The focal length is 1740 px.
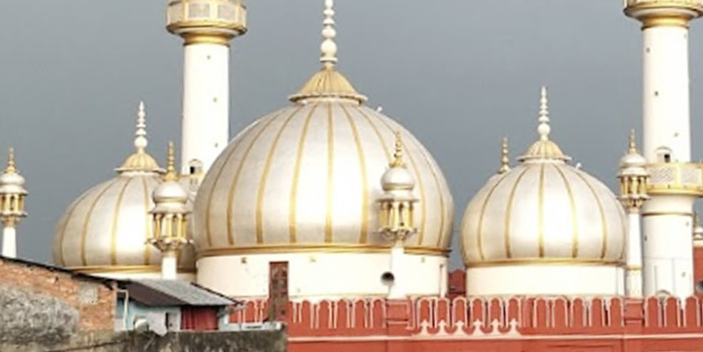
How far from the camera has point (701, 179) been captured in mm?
41118

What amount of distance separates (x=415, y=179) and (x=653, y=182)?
5.97 metres

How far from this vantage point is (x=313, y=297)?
37456mm

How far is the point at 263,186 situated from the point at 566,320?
7.35m

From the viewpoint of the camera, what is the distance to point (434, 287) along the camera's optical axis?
39.3 meters

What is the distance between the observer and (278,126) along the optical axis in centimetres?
3950

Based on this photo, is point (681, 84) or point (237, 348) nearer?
point (237, 348)

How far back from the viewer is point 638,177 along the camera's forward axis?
127 ft

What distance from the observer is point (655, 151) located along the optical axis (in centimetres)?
4165

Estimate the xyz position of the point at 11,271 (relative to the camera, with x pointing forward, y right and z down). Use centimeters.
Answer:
(2550, -493, 138)

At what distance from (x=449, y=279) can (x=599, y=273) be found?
4.96 metres

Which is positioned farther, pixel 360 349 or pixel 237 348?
pixel 360 349

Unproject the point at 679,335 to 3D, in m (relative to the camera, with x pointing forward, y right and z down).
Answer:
(35.16, 6.66, 3.24)

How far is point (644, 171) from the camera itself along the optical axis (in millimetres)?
39063

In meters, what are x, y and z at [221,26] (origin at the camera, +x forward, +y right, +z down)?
(45.59, -3.39, -3.91)

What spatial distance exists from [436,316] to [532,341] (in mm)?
2056

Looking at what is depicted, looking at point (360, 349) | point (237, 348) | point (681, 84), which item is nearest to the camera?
point (237, 348)

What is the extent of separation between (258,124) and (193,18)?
647 cm

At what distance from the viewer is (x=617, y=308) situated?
3561 centimetres

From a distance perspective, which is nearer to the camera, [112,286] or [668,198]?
[112,286]

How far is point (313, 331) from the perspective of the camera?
35841 mm

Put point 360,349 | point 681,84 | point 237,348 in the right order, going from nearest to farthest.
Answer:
point 237,348, point 360,349, point 681,84

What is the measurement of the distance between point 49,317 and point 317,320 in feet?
34.3
